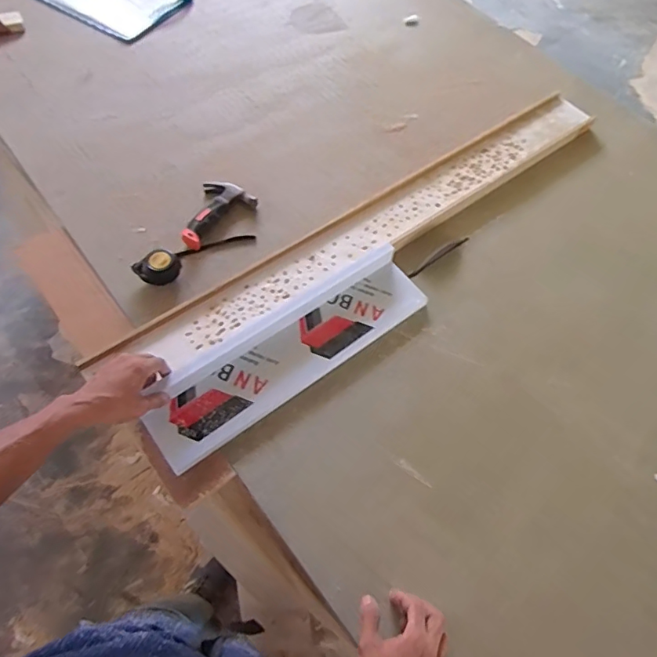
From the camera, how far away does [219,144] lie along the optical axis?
1.019m

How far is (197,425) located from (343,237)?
42.1 cm

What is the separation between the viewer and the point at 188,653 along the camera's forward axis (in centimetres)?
48.2

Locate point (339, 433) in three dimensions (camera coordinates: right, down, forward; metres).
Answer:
(0.017, 0.159, 0.743)

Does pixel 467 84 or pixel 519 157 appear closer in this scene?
pixel 519 157

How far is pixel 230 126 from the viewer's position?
1042 millimetres

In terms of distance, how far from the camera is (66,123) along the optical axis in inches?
39.42

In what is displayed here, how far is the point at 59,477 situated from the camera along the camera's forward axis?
1402 millimetres

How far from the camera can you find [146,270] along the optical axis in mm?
815

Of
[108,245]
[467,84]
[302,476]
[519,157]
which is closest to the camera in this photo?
[302,476]

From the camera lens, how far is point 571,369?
829 millimetres

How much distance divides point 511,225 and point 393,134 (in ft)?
1.052

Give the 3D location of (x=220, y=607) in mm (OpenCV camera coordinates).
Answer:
(-273, 707, 1233)

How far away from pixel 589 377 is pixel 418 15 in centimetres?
103.7

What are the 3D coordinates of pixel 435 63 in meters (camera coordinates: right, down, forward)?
(0.254, -0.628, 1.175)

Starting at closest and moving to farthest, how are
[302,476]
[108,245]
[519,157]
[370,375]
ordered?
[302,476], [370,375], [108,245], [519,157]

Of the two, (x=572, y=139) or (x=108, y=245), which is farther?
(x=572, y=139)

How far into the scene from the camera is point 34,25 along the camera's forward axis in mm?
1158

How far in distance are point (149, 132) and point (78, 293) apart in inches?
14.79

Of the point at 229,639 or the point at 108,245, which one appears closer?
the point at 229,639

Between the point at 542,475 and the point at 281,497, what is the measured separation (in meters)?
0.380

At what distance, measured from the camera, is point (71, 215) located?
90.1cm

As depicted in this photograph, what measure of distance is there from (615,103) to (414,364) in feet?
2.799
